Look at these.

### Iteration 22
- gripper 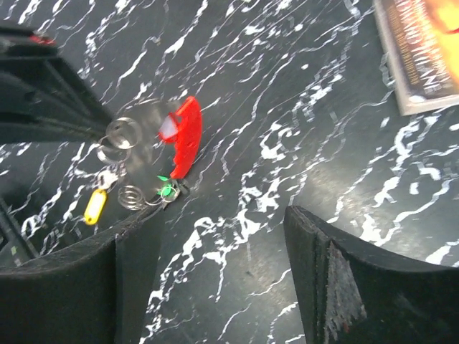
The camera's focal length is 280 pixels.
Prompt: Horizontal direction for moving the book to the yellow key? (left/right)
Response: Left.

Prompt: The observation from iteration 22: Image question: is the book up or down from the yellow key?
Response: Up.


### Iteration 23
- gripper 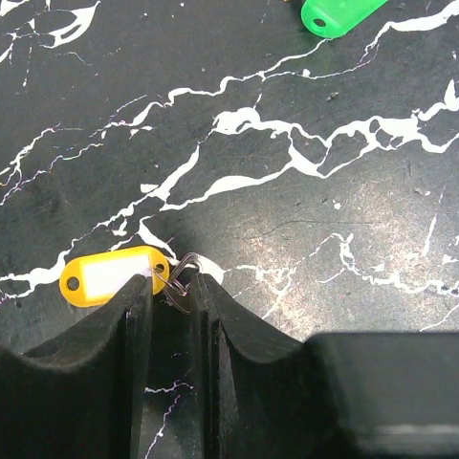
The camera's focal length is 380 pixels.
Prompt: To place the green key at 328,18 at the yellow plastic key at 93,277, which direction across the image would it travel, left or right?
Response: Left.

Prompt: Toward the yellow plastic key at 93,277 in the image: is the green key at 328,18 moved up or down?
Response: Down.

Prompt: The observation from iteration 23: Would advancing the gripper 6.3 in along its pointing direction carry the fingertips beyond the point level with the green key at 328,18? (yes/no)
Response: Yes.

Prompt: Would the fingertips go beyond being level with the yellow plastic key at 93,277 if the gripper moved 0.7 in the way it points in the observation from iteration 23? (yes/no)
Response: Yes.

